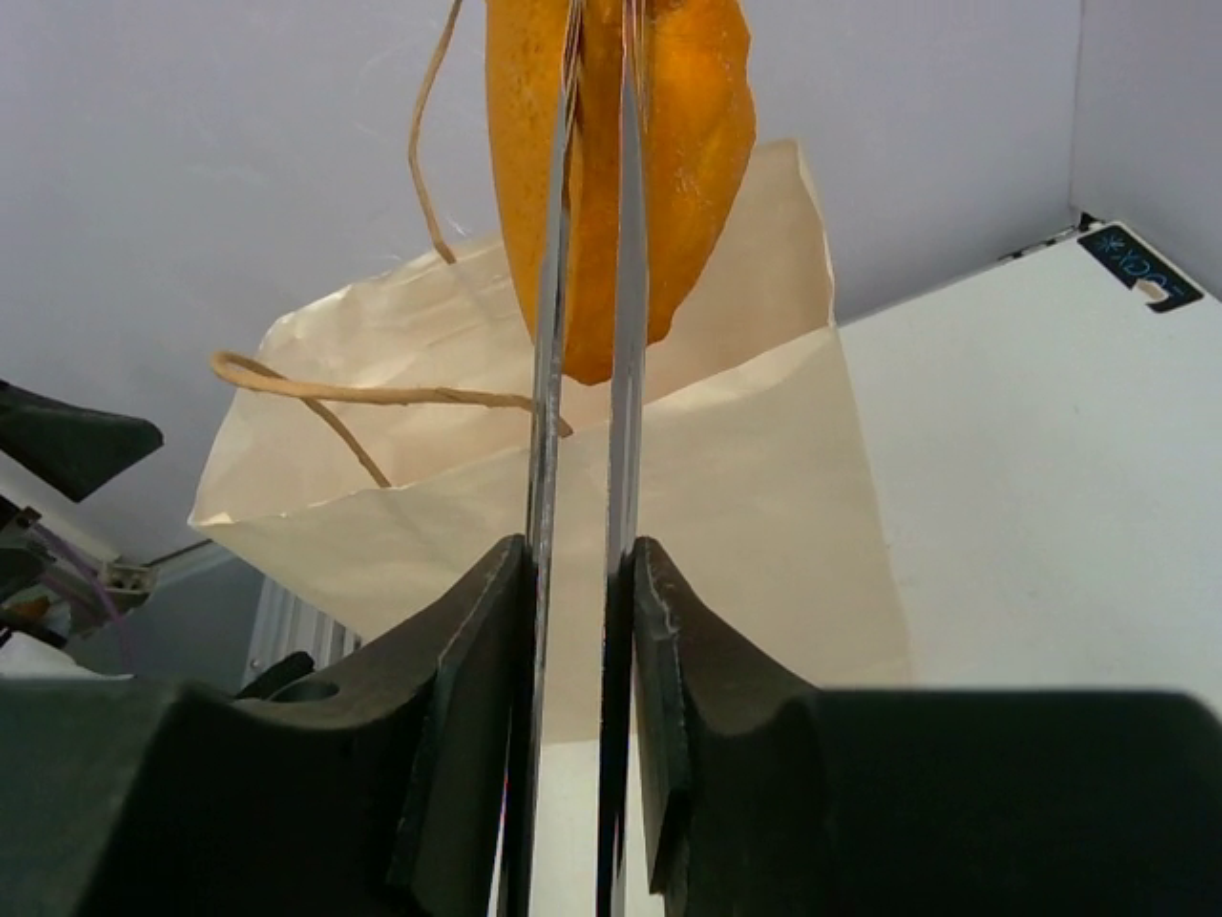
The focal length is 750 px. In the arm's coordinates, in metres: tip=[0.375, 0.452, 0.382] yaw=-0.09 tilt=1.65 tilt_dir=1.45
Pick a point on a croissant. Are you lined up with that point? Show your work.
Croissant: at (697, 39)
Spot straight below the gripper: below the image
Error right in the image ≈ 0.046 m
Error up in the image ≈ 0.085 m
Image right, in the arm's axes = (cos(yaw), sin(yaw)) = (cos(-0.09), sin(-0.09)) = (0.996, -0.090)
Image up, in the arm's axes = (-sin(yaw), cos(yaw)) = (0.090, 0.996)
Move = error right × image right + error up × image up = 0.046 × (0.996, -0.090) + 0.085 × (0.090, 0.996) = (0.053, 0.081) m
New position = tip + move = (0.375, 0.452) + (0.053, 0.081) = (0.428, 0.533) m
Distance to move = √(0.053² + 0.081²) = 0.097 m
Lined up (within 0.02 m)? 0.097 ≥ 0.02, so no
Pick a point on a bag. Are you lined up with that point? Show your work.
Bag: at (757, 488)
Spot straight below the gripper: below the image
Error right in the image ≈ 0.028 m
Error up in the image ≈ 0.086 m
Image right, in the arm's axes = (cos(yaw), sin(yaw)) = (cos(-0.09), sin(-0.09)) = (0.996, -0.090)
Image up, in the arm's axes = (-sin(yaw), cos(yaw)) = (0.090, 0.996)
Move = error right × image right + error up × image up = 0.028 × (0.996, -0.090) + 0.086 × (0.090, 0.996) = (0.036, 0.083) m
New position = tip + move = (0.375, 0.452) + (0.036, 0.083) = (0.411, 0.535) m
Distance to move = √(0.036² + 0.083²) = 0.090 m
Lined up (within 0.02 m)? 0.090 ≥ 0.02, so no
